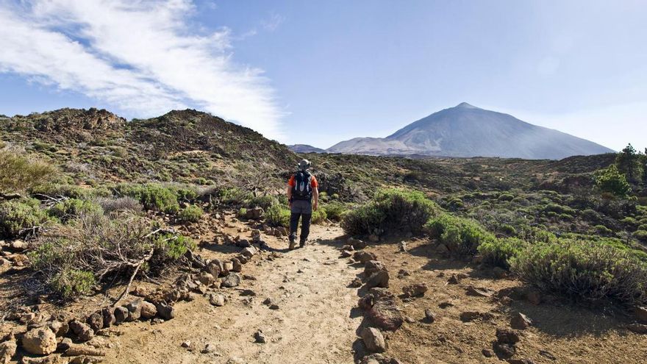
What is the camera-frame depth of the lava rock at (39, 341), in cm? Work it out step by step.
Opposite edges: (21, 341), (57, 341)
True span across the view ≈ 23.6 cm
Apparent span = 57 - 21 = 36 px
Focal length ≈ 340 px
Distance from the camera = focal length * true span / apparent span = 340 * 23.6 / 36 = 222.9 cm
